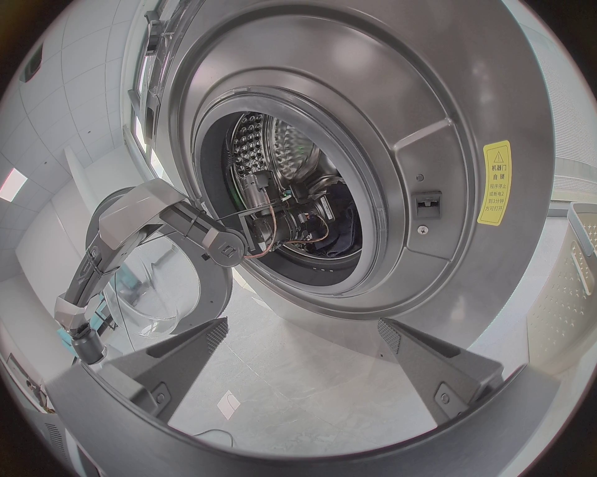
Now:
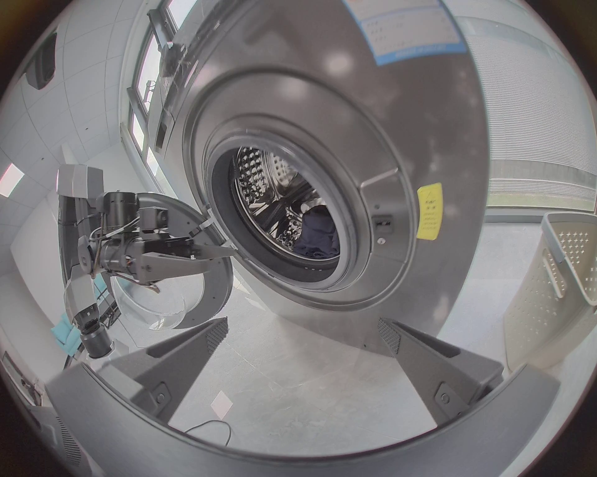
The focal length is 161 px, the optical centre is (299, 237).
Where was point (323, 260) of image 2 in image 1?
[338, 258]
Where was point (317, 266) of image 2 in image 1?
[329, 267]
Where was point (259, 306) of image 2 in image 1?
[263, 309]
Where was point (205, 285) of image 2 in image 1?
[200, 289]
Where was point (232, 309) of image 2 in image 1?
[234, 311]
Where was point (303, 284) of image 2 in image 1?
[313, 288]
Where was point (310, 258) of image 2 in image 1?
[320, 257]
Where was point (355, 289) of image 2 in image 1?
[378, 295]
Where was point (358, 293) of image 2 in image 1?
[382, 299]
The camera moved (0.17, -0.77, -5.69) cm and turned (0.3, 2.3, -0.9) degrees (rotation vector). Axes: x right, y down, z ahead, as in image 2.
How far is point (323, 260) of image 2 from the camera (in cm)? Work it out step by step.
Same point in image 1: (338, 258)
Lens distortion: small
With the camera's turn undone = (338, 258) rotated by (-0.3, -2.3, 0.9) degrees = (331, 259)
Disparity in x = 331 - 323 = 8 px, too small to triangulate
Estimated depth ≈ 36.3 cm
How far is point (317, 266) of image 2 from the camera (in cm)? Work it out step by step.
Same point in image 1: (329, 267)
Lens distortion: small
With the camera's turn undone = (329, 267) rotated by (-0.3, -2.3, 0.9) degrees = (322, 268)
Disparity in x = 322 - 317 = 5 px, too small to triangulate
Estimated depth ≈ 36.0 cm
